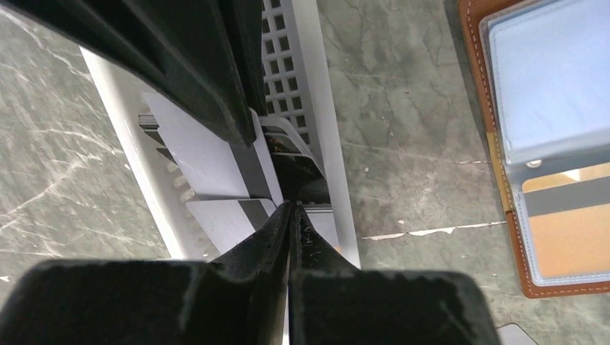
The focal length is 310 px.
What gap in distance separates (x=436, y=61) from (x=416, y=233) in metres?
0.092

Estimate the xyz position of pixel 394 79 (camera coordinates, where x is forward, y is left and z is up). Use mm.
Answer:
(145, -42, 44)

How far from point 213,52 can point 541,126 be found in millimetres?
130

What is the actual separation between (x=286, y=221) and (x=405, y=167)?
7.5 cm

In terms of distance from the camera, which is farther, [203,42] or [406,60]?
[406,60]

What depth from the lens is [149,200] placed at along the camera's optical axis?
0.173 m

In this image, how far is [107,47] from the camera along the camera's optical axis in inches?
3.68

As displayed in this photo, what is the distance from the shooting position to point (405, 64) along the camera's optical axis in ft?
0.462

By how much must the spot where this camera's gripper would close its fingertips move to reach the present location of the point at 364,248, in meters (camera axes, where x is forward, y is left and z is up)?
(0.038, -0.042, -0.027)

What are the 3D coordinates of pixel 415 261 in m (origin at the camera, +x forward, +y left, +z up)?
(0.181, -0.065, -0.051)

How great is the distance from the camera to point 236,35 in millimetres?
88

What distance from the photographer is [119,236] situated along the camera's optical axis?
24.9 cm

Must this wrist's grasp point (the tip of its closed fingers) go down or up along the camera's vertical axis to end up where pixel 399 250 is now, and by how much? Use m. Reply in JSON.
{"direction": "down", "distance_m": 0.027}

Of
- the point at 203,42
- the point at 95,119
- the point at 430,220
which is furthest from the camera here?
the point at 95,119

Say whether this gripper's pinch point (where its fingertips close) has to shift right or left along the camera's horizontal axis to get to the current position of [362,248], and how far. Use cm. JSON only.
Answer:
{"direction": "right", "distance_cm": 4.2}

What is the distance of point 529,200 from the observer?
139mm

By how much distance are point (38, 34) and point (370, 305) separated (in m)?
0.255

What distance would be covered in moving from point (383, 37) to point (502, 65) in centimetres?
5.0

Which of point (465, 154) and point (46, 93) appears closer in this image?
point (465, 154)

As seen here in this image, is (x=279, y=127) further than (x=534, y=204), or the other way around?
(x=534, y=204)

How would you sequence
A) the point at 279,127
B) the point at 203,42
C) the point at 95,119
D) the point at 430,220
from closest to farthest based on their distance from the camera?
the point at 203,42 → the point at 279,127 → the point at 430,220 → the point at 95,119

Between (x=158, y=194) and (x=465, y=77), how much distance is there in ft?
0.526

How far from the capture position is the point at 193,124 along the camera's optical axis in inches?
5.31

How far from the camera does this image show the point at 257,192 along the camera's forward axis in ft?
0.479

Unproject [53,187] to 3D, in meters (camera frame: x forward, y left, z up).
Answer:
(0.247, 0.202, -0.010)

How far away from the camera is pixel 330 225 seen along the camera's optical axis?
16.9 centimetres

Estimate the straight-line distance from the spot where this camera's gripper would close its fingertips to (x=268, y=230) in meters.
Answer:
0.043
